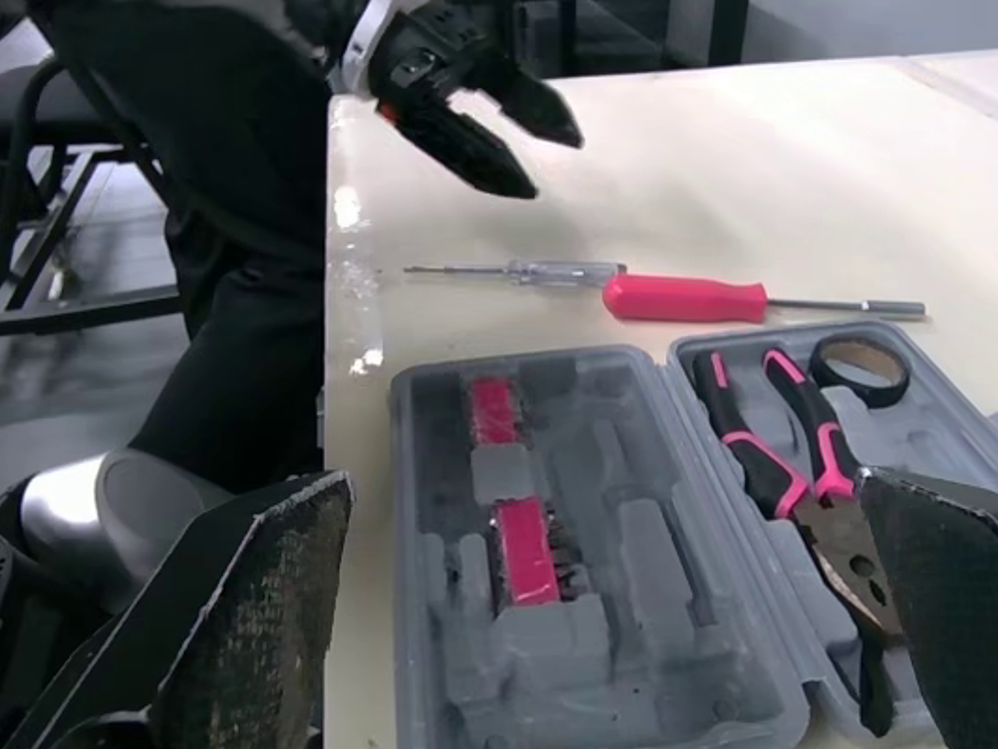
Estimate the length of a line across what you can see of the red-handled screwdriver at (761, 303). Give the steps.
Physical size ≈ 16.7 cm
Endpoints: (602, 294), (922, 314)
Size in the image = √((922 − 602)² + (314 − 294)²) = 321 px
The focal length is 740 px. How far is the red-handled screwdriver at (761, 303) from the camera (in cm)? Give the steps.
Distance = focal length × physical size / size in the image = 740 × 16.7 / 321 = 38.5 cm
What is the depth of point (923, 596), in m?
0.086
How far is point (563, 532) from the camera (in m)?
0.268
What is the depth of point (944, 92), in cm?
65.7
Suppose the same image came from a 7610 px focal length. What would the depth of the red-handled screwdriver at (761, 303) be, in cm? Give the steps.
Distance = focal length × physical size / size in the image = 7610 × 16.7 / 321 = 395.9 cm
